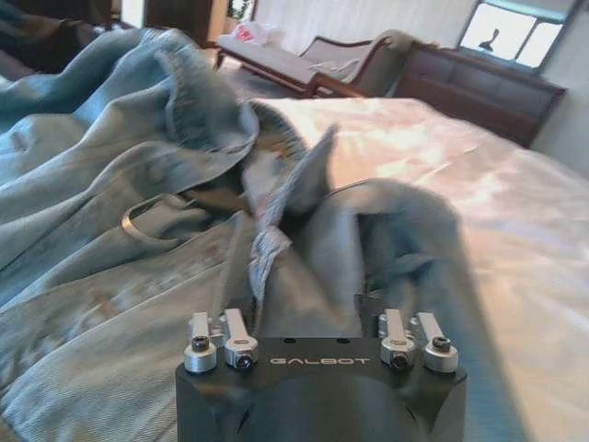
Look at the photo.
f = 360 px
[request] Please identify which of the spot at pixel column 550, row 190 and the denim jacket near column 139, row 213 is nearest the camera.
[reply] It's the denim jacket near column 139, row 213.
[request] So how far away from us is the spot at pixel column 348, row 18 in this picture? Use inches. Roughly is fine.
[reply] Maybe 139 inches.
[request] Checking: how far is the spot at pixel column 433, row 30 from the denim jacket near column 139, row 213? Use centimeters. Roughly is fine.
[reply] Looks like 356 centimeters.
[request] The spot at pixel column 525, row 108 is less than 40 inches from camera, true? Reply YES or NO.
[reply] NO
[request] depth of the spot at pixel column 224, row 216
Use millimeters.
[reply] That's 388 millimeters.
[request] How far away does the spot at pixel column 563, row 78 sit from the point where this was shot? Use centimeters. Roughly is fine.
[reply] Its depth is about 273 centimeters.
